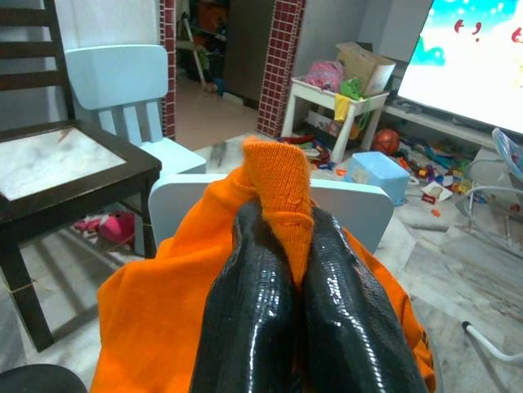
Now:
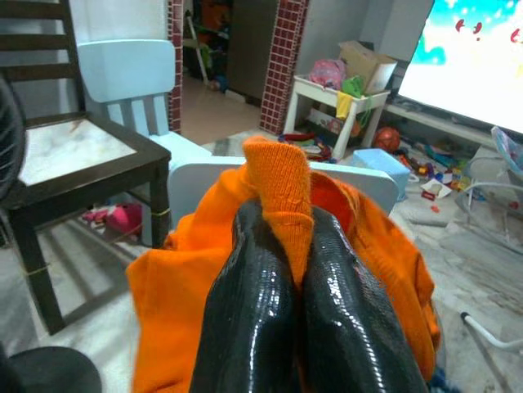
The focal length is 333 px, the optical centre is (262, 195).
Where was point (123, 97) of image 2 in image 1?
[115, 104]
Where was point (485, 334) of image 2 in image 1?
[487, 345]
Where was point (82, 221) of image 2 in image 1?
[74, 230]
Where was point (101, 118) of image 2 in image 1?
[92, 126]
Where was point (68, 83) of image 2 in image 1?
[57, 91]
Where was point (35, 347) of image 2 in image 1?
[22, 365]
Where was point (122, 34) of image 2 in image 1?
[112, 40]
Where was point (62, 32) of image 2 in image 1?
[49, 39]
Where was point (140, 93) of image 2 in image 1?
[131, 100]
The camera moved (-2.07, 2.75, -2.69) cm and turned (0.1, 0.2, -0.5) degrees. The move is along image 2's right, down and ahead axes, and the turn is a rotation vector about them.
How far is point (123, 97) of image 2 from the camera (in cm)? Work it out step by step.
In image 1: (115, 104)
Lens distortion: small
Without the rotation = (115, 104) rotated by (-0.1, -0.2, 0.5) degrees = (114, 103)
Shift in x = 114 - 123 = -9 px, too small to triangulate
Estimated depth ~ 115.1 cm
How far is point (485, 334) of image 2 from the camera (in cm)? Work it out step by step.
In image 1: (487, 345)
Lens distortion: small
Without the rotation = (487, 345) rotated by (-0.1, -0.2, 0.5) degrees = (484, 347)
Shift in y = 347 - 334 = 13 px
Pixels from centre = 347 - 195 = 152 px
Depth = (focal length * move down - pixels from centre * move ahead) / shift = (333 * 2.75 - 152 * (-2.69)) / 13 = (915.75 - (-408.88)) / 13 = 1324.63 / 13 = 101.9 cm
